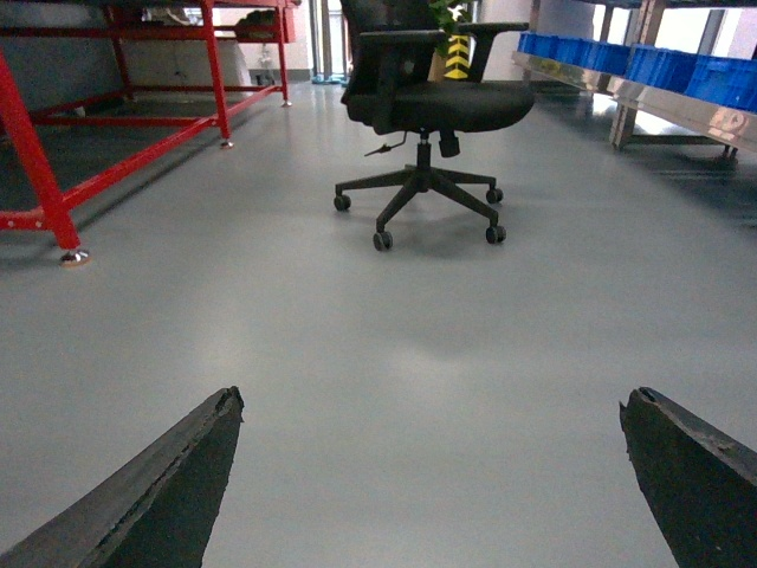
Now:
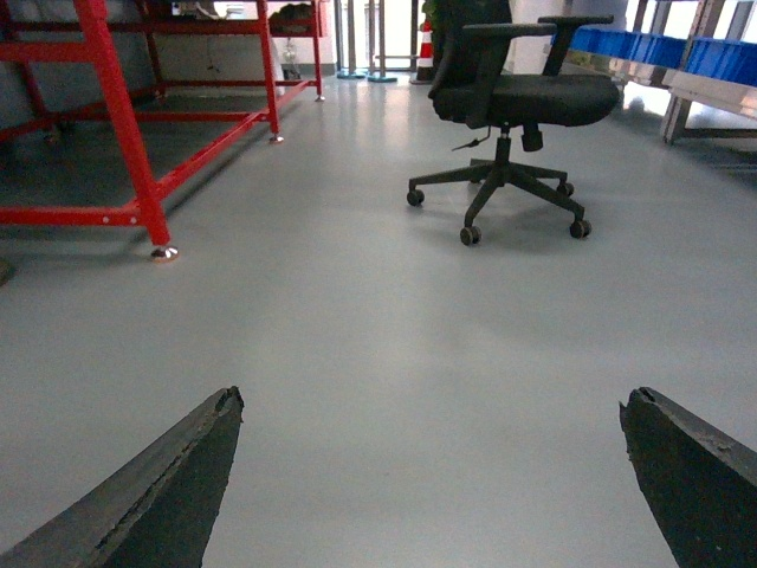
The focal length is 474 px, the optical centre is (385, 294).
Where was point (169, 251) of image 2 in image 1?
[79, 255]
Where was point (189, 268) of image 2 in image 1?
[100, 271]
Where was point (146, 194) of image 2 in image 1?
[50, 199]
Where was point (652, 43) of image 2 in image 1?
[600, 50]
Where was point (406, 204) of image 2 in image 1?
[334, 209]
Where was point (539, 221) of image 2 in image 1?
[461, 226]
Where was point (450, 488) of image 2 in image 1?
[276, 491]
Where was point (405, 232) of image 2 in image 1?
[323, 237]
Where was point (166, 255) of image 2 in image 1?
[76, 258]
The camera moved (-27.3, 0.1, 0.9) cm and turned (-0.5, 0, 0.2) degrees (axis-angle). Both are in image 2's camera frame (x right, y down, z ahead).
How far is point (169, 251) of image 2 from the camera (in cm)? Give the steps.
Match in image 1: (79, 255)
Lens distortion: small
Corrected for the turn = (79, 255) rotated by (0.5, 0, -0.2) degrees = (79, 252)
Shift in x = 79 - 169 = -90 px
Pixels from centre = 79 - 385 = -306 px
Depth = (focal length * move right - pixels from centre * move ahead) / shift = (474 * (-27.3) - (-306) * 0.9) / (-90) = (-12940.2 - (-275.4)) / (-90) = -12664.8 / (-90) = 140.7 cm
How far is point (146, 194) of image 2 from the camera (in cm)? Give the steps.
Match in image 1: (50, 199)
Lens distortion: small
Corrected for the turn = (50, 199) rotated by (0.5, 0, -0.2) degrees = (49, 196)
Shift in x = 49 - 146 = -97 px
Pixels from centre = 49 - 385 = -336 px
Depth = (focal length * move right - pixels from centre * move ahead) / shift = (474 * (-27.3) - (-336) * 0.9) / (-97) = (-12940.2 - (-302.4)) / (-97) = -12637.8 / (-97) = 130.3 cm
